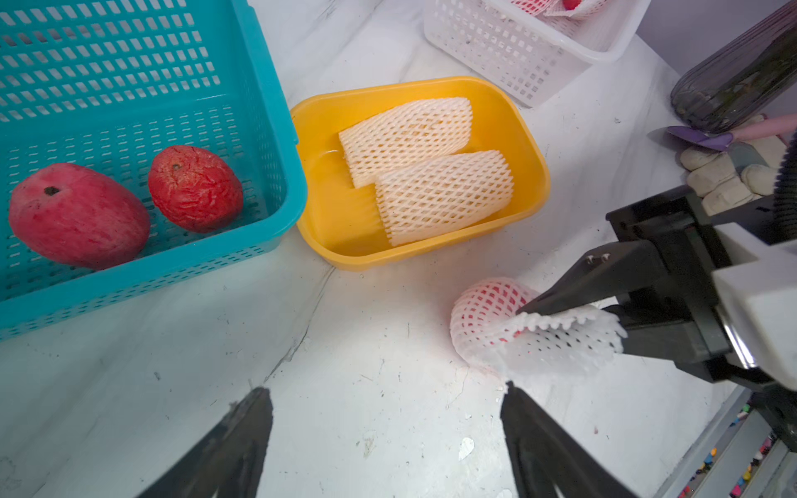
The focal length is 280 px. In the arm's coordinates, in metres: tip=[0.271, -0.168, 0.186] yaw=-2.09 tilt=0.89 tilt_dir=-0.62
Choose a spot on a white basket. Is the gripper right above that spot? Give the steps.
White basket: at (504, 42)
Spot straight below the gripper: (368, 388)
Offset right in the image ≈ 0.150 m
Offset up in the image ≈ 0.355 m
Image right, in the arm's axes = (cos(yaw), sin(yaw)) = (cos(-2.09), sin(-2.09)) = (-0.496, -0.868)
Image up, in the arm's axes = (-sin(yaw), cos(yaw)) = (0.868, -0.496)
Move = offset right × image right + offset up × image up = 0.150 × (-0.496, -0.868) + 0.355 × (0.868, -0.496) = (0.234, -0.306) m
New position = tip + move = (0.271, -0.168) + (0.234, -0.306) = (0.505, -0.474) m
Distance to move = √(0.234² + (-0.306)²) = 0.385 m
Lined up (within 0.02 m)? 0.385 ≥ 0.02, so no
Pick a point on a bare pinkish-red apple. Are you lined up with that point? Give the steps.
Bare pinkish-red apple: at (79, 218)
Spot straight below the gripper: (368, 388)
Offset right in the image ≈ -0.215 m
Offset up in the image ≈ 0.105 m
Image right, in the arm's axes = (cos(yaw), sin(yaw)) = (cos(-2.09), sin(-2.09)) = (-0.496, -0.868)
Image up, in the arm's axes = (-sin(yaw), cos(yaw)) = (0.868, -0.496)
Move = offset right × image right + offset up × image up = -0.215 × (-0.496, -0.868) + 0.105 × (0.868, -0.496) = (0.198, 0.135) m
New position = tip + move = (0.271, -0.168) + (0.198, 0.135) = (0.469, -0.033) m
Distance to move = √(0.198² + 0.135²) = 0.240 m
Lined up (within 0.02 m)? 0.240 ≥ 0.02, so no
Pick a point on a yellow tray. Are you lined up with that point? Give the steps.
Yellow tray: at (341, 229)
Spot straight below the gripper: (368, 388)
Offset right in the image ≈ -0.032 m
Offset up in the image ≈ 0.141 m
Image right, in the arm's axes = (cos(yaw), sin(yaw)) = (cos(-2.09), sin(-2.09)) = (-0.496, -0.868)
Image up, in the arm's axes = (-sin(yaw), cos(yaw)) = (0.868, -0.496)
Move = offset right × image right + offset up × image up = -0.032 × (-0.496, -0.868) + 0.141 × (0.868, -0.496) = (0.138, -0.042) m
New position = tip + move = (0.271, -0.168) + (0.138, -0.042) = (0.409, -0.210) m
Distance to move = √(0.138² + (-0.042)²) = 0.144 m
Lined up (within 0.02 m)? 0.144 ≥ 0.02, so no
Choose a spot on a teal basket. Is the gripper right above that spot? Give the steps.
Teal basket: at (125, 78)
Spot straight below the gripper: (368, 388)
Offset right in the image ≈ -0.254 m
Offset up in the image ≈ 0.266 m
Image right, in the arm's axes = (cos(yaw), sin(yaw)) = (cos(-2.09), sin(-2.09)) = (-0.496, -0.868)
Image up, in the arm's axes = (-sin(yaw), cos(yaw)) = (0.868, -0.496)
Move = offset right × image right + offset up × image up = -0.254 × (-0.496, -0.868) + 0.266 × (0.868, -0.496) = (0.357, 0.089) m
New position = tip + move = (0.271, -0.168) + (0.357, 0.089) = (0.628, -0.079) m
Distance to move = √(0.357² + 0.089²) = 0.368 m
Lined up (within 0.02 m)? 0.368 ≥ 0.02, so no
